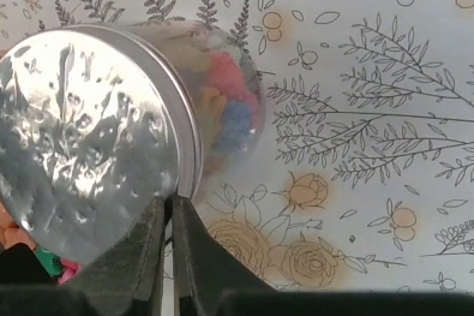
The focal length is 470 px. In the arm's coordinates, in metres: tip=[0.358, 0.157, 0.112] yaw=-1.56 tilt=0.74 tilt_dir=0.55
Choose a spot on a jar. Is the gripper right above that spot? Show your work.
Jar: at (226, 102)
Spot straight below the gripper: (244, 149)
Error right in the picture ≈ -0.001 m
Error up in the picture ≈ 0.026 m
Picture right, in the arm's axes = (cos(yaw), sin(yaw)) = (cos(-1.56), sin(-1.56)) = (0.011, -1.000)
Picture up, in the arm's axes = (-sin(yaw), cos(yaw)) = (1.000, 0.011)
Move = error right × picture right + error up × picture up = -0.001 × (0.011, -1.000) + 0.026 × (1.000, 0.011) = (0.026, 0.001) m
New position = tip + move = (0.358, 0.157) + (0.026, 0.001) = (0.384, 0.158) m
Length of the move = √(0.026² + 0.001²) = 0.026 m
Lined up (within 0.02 m)? 0.026 ≥ 0.02, so no
